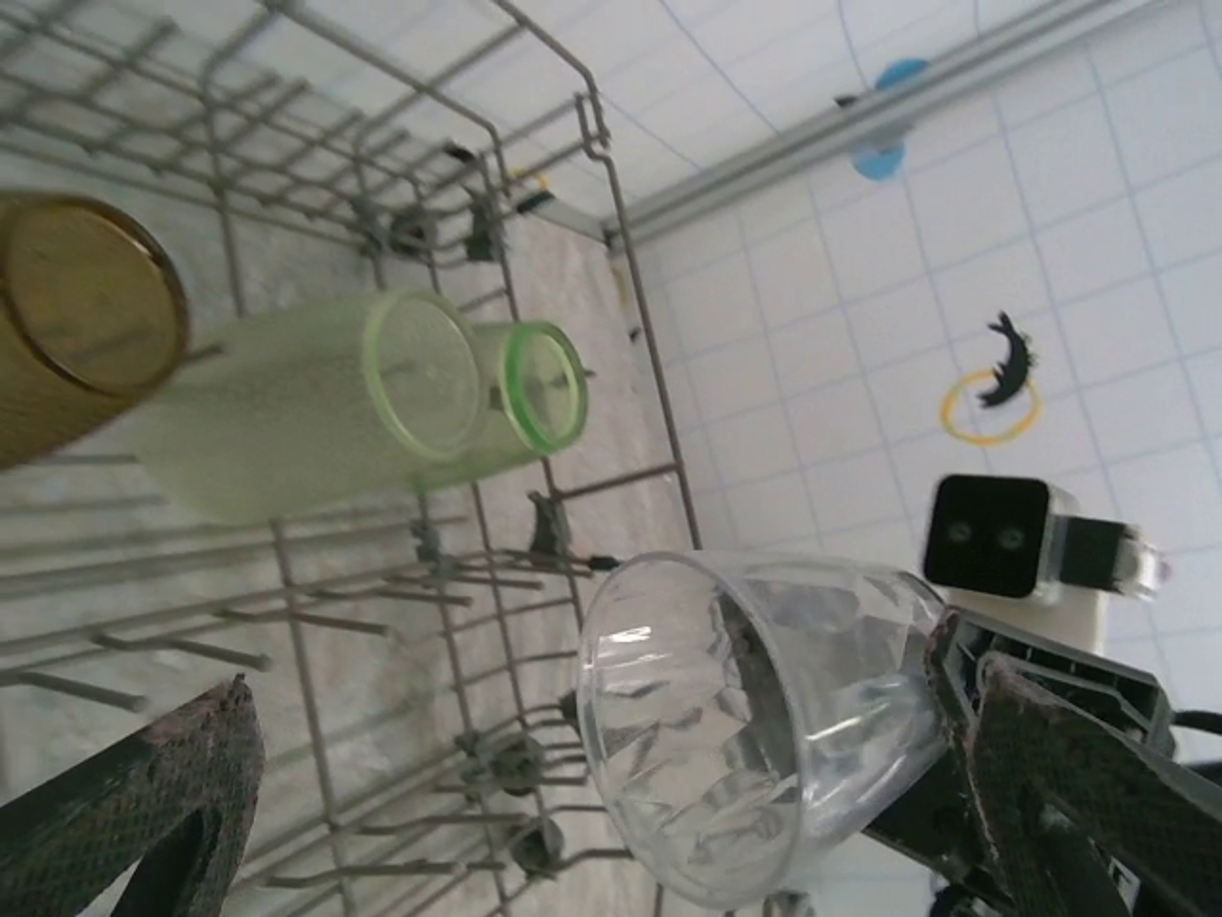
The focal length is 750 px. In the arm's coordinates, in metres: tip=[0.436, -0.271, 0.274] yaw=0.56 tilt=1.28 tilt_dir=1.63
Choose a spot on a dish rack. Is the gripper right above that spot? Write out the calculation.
Dish rack: pixel (172, 119)
Where the gripper would land: left of the image
Gap right in the image ≈ -0.005 m (measured in the arm's xy plane; from this camera angle, the point appears right of the landing spot)
Gap up in the image ≈ 0.311 m
Image right, in the arm's axes = (cos(yaw), sin(yaw)) = (cos(0.56), sin(0.56)) = (0.847, 0.531)
Image up, in the arm's axes = (-sin(yaw), cos(yaw)) = (-0.531, 0.847)
Move = gap right · image right + gap up · image up = -0.005 · (0.847, 0.531) + 0.311 · (-0.531, 0.847) = (-0.169, 0.261) m
New position = tip + move = (0.436, -0.271) + (-0.169, 0.261) = (0.267, -0.010) m
Length of the move = √((-0.169)² + 0.261²) = 0.311 m
Lined up (within 0.02 m)? 0.311 ≥ 0.02, so no
